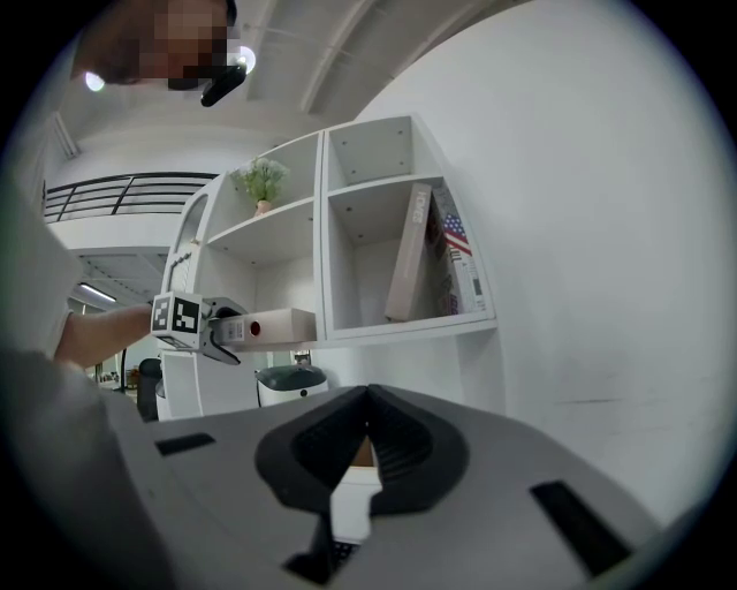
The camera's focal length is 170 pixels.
how far apart the spot at (518, 217) and the spot at (218, 220)
A. 78.0 cm B. 164.8 cm C. 348.1 cm
A.
What's the camera's distance to the spot at (347, 217)?
A. 22.6 cm B. 42.2 cm C. 78.9 cm
B.
Work out how far the spot at (218, 220) is from the camera's viewpoint.
A. 44.3 cm B. 169.5 cm C. 86.6 cm
A.
I'd like to know which is nearer the camera: the spot at (458, 227) or the spot at (336, 138).
A. the spot at (336, 138) B. the spot at (458, 227)
B.
